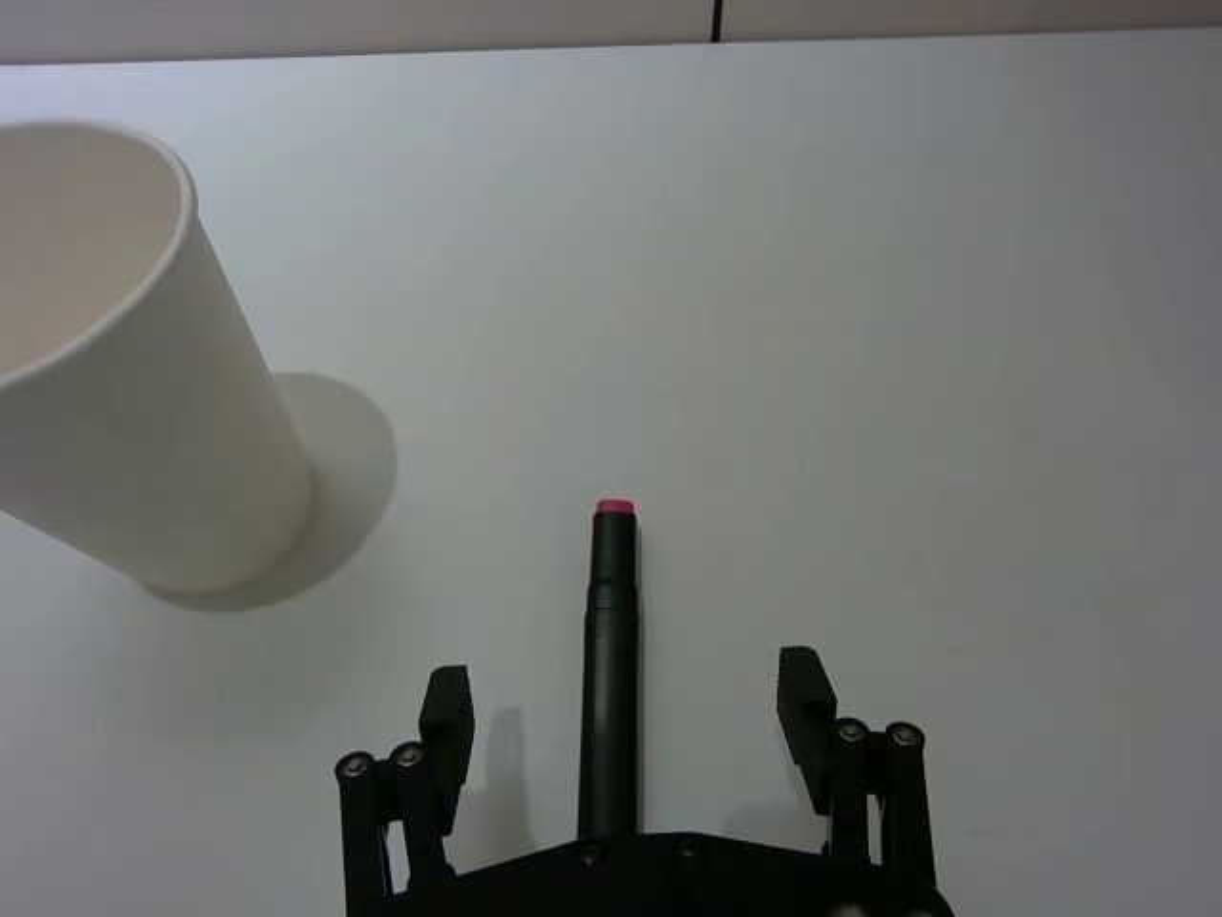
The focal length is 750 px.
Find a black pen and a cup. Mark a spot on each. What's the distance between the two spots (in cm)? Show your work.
Black pen: at (608, 810), depth: about 19.4 cm
Cup: at (149, 449), depth: about 16.8 cm
Gap across the image: about 13.9 cm
Depth gap = 19.4 - 16.8 = 2.6 cm
Distance = sqrt(gap across the image^2 + depth gap^2) = sqrt(13.9^2 + 2.6^2) = 14.1 cm
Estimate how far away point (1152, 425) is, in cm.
27.2
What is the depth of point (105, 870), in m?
0.204
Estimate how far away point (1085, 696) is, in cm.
22.1
